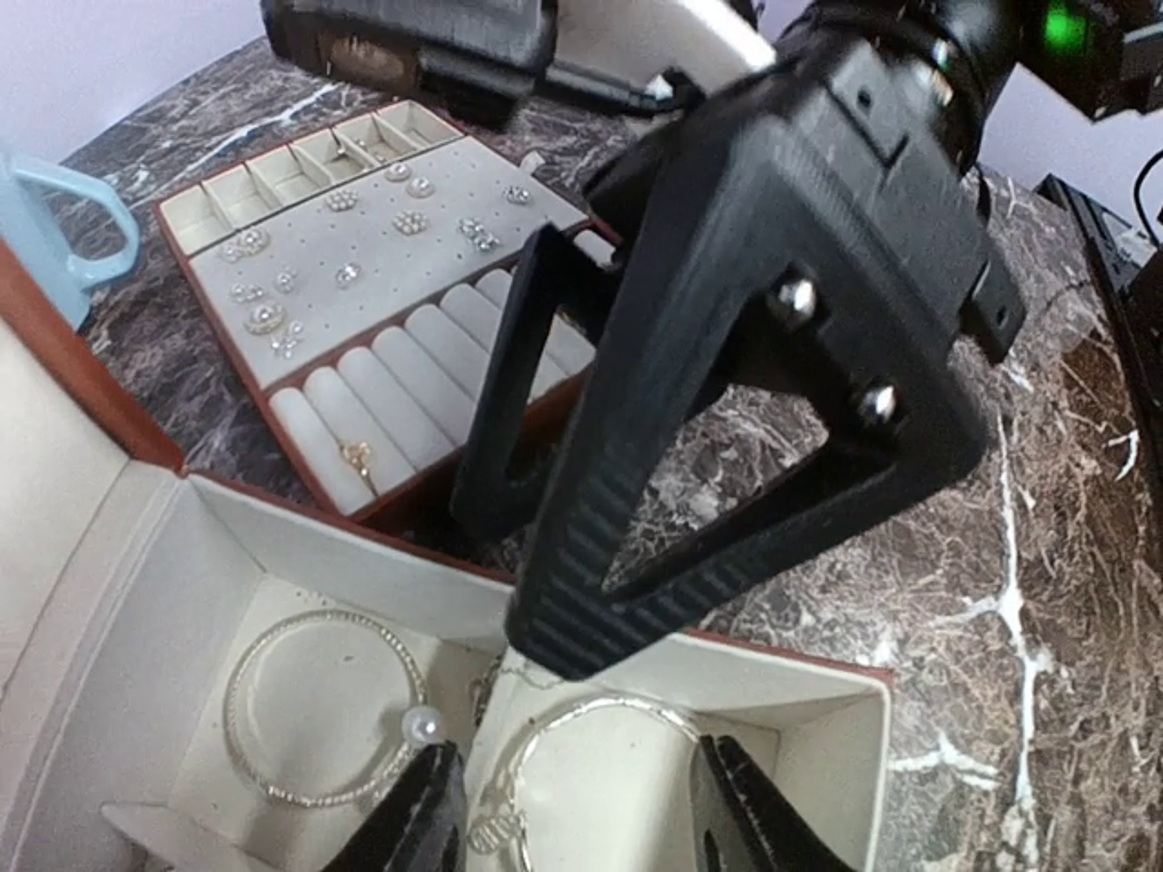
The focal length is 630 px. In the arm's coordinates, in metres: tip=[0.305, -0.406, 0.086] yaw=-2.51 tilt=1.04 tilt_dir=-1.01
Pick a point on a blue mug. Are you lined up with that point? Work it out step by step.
Blue mug: pixel (66, 277)
Where the gripper would land, going straight down: (551, 790)
Error right in the picture ≈ -0.220 m
Error up in the picture ≈ 0.171 m
Picture right, in the arm's axes = (cos(yaw), sin(yaw)) = (cos(-2.51), sin(-2.51)) = (-0.807, -0.590)
Picture up, in the arm's axes = (-sin(yaw), cos(yaw)) = (0.590, -0.807)
Move = error right × picture right + error up × picture up = -0.220 × (-0.807, -0.590) + 0.171 × (0.590, -0.807) = (0.278, -0.008) m
New position = tip + move = (0.305, -0.406) + (0.278, -0.008) = (0.583, -0.414) m
Distance to move = √(0.278² + (-0.008)²) = 0.278 m
Lined up (within 0.02 m)? 0.278 ≥ 0.02, so no
